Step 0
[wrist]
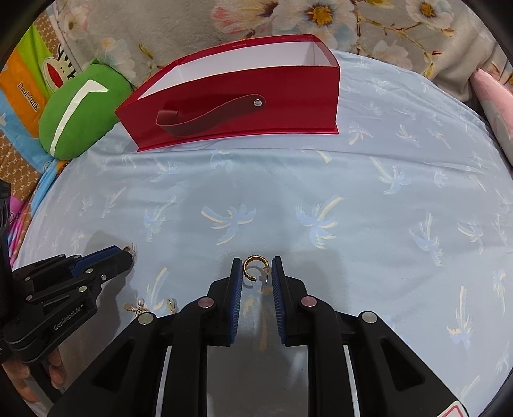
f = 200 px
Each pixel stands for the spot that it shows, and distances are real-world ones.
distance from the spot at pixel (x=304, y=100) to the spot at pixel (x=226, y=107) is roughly 0.091 meters
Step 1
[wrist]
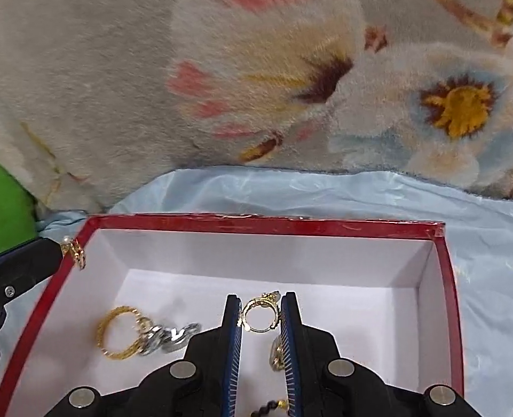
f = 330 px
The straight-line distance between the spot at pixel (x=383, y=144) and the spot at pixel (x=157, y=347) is 0.288 meters.
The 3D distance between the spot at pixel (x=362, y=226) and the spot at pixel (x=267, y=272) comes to 0.107 meters.
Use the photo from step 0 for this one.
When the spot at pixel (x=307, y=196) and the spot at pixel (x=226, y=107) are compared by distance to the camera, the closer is the spot at pixel (x=307, y=196).
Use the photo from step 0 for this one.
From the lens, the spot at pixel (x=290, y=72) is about 0.167 meters away.
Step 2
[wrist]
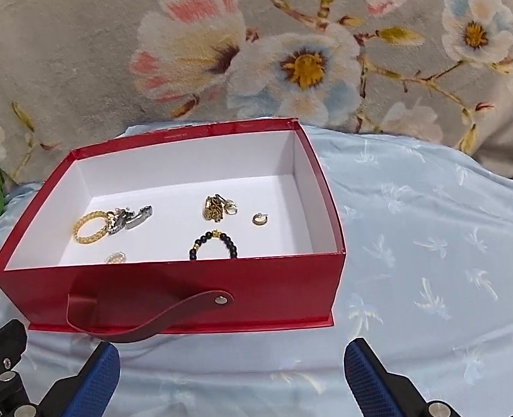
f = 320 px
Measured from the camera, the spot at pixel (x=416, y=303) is 0.293 meters away.
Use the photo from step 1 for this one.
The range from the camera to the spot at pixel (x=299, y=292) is 0.299 meters.
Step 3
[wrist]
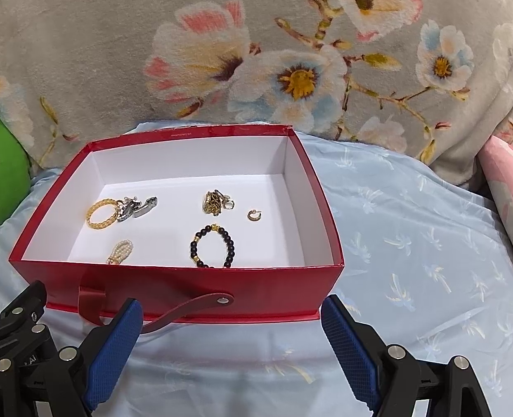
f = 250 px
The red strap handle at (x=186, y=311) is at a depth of 0.197 meters.
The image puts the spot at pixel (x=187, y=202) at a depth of 0.361 meters.
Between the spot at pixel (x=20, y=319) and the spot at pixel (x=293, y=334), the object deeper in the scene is the spot at pixel (x=293, y=334).
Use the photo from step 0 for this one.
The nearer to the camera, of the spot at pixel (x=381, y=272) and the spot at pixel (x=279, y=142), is the spot at pixel (x=381, y=272).
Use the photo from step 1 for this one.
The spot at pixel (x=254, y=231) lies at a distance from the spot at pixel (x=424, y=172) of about 0.184 meters.
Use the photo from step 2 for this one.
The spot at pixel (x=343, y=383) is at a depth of 0.216 meters.
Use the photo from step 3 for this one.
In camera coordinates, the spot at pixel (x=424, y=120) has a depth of 0.439 meters.
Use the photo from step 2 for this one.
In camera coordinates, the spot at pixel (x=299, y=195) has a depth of 0.425 meters.
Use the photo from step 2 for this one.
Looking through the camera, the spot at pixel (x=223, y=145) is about 0.430 meters away.
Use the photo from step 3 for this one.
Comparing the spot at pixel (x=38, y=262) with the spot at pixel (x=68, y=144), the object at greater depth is the spot at pixel (x=68, y=144).
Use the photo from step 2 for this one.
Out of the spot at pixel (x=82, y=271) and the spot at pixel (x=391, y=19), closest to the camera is the spot at pixel (x=82, y=271).
